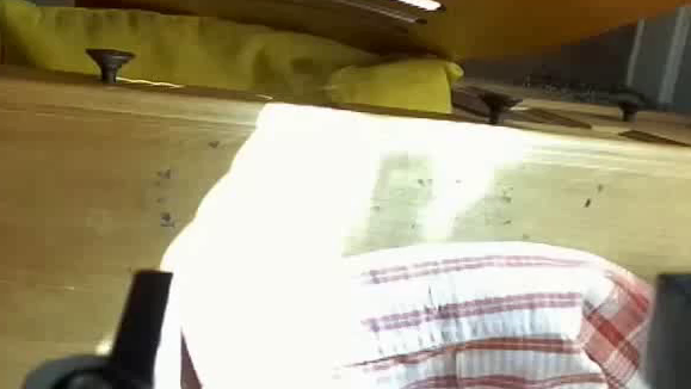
Checking point column 399, row 79 against point column 482, row 298, the farther from the camera turns out to be point column 399, row 79.
Checking point column 386, row 144 against point column 292, row 66, the farther from the camera turns out to be point column 292, row 66.
Checking point column 142, row 1 against point column 230, row 382, the farther from the camera turns out to be point column 142, row 1.
The real-world distance between point column 430, row 303 and point column 230, row 382 is approximately 5 in.
Point column 430, row 303 has a depth from the camera of 20 in.
Point column 142, row 1 and point column 482, row 298 sit about 16 in from each other.
